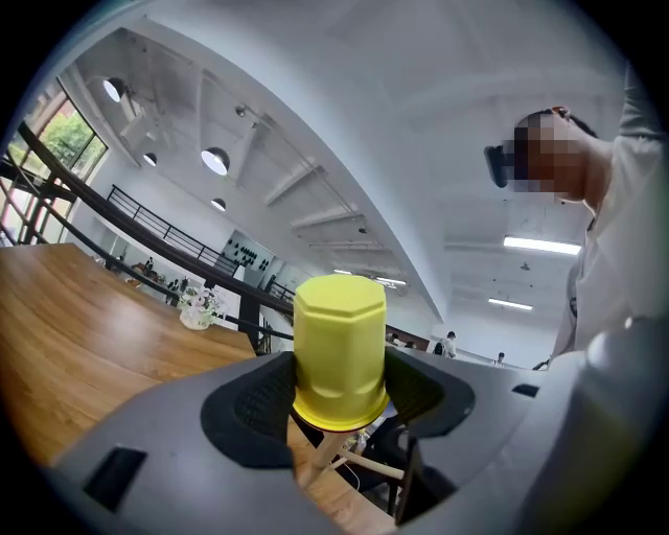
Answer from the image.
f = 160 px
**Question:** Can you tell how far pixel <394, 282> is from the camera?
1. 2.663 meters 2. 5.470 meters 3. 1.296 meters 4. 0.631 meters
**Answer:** 2

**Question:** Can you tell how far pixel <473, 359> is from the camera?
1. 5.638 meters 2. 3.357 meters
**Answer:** 2

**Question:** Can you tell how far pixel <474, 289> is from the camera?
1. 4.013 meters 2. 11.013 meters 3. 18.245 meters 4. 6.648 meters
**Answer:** 1

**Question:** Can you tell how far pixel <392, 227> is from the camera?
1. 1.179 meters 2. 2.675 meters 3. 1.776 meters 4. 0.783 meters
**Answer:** 3

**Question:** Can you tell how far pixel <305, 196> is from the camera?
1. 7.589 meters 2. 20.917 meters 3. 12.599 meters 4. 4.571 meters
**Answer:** 4

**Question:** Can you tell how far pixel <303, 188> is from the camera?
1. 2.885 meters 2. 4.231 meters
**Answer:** 2

